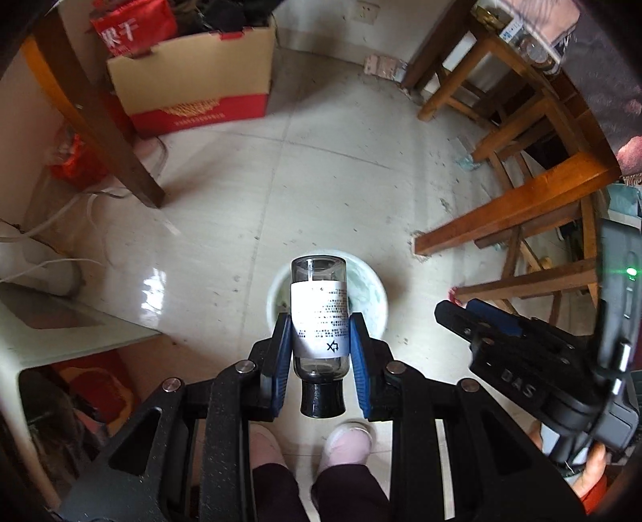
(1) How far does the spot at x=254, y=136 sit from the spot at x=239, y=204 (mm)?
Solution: About 207 millimetres.
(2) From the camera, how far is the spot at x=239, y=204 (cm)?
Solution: About 54.0 centimetres.
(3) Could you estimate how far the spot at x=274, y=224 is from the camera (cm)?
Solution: About 54.9 centimetres.
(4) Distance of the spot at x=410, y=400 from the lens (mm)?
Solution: About 60 millimetres.
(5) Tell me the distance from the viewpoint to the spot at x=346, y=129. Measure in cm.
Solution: About 65.7 centimetres.
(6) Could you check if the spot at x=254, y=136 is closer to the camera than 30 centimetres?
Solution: No.
